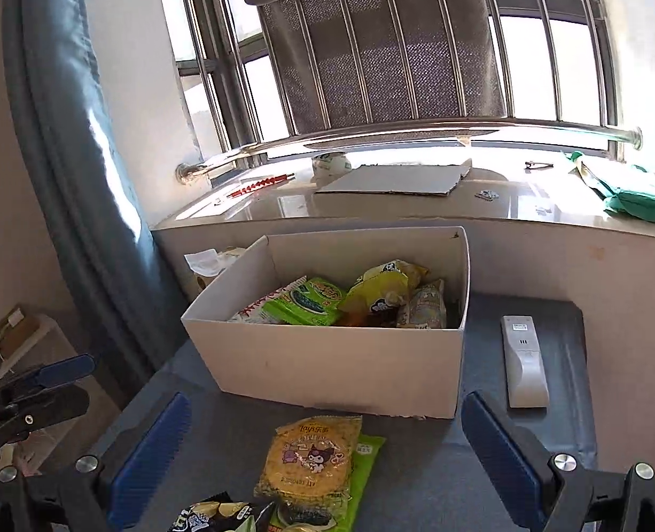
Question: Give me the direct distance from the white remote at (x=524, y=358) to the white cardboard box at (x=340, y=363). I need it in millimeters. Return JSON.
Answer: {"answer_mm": 204}

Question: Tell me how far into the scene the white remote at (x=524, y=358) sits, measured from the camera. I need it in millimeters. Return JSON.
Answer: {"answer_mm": 300}

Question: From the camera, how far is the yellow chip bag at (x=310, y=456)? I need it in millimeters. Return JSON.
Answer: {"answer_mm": 248}

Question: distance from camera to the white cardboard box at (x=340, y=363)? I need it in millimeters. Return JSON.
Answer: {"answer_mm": 287}

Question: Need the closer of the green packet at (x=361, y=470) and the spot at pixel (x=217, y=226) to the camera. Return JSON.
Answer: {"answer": "green packet at (x=361, y=470)"}

